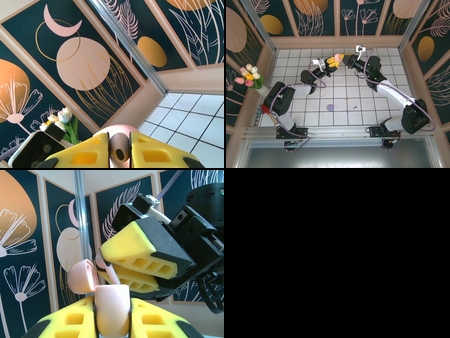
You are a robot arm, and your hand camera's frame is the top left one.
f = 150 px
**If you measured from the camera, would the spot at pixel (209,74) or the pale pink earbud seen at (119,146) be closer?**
The pale pink earbud seen at (119,146), I think.

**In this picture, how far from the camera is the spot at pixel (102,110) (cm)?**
It's roughly 75.7 cm from the lens.

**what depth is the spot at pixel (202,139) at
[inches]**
Close to 18.0 in.

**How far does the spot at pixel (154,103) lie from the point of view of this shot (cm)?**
I'd estimate 84.8 cm.

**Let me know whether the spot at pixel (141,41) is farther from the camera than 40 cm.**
Yes

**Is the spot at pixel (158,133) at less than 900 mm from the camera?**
Yes

